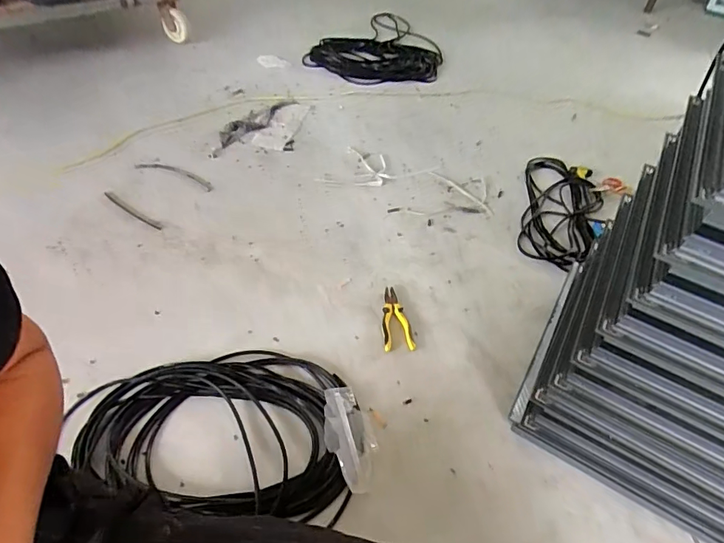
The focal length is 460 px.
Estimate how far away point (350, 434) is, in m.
0.91
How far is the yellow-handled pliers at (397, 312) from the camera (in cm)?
115.9
